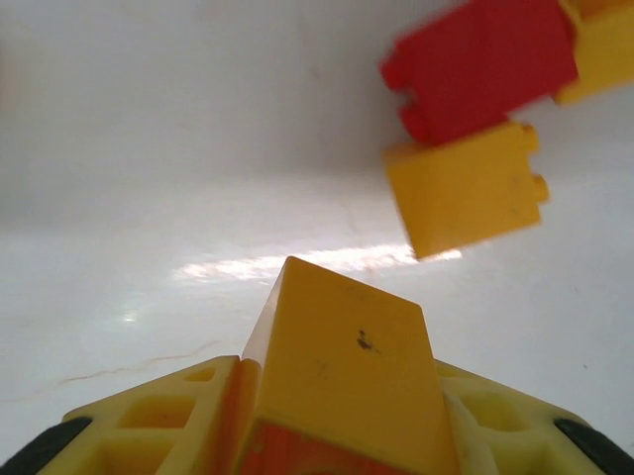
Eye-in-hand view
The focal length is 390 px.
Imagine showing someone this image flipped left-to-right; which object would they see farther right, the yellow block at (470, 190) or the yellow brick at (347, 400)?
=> the yellow brick
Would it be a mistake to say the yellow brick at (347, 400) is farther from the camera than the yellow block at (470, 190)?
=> yes
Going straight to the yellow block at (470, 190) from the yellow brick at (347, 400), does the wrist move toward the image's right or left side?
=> right
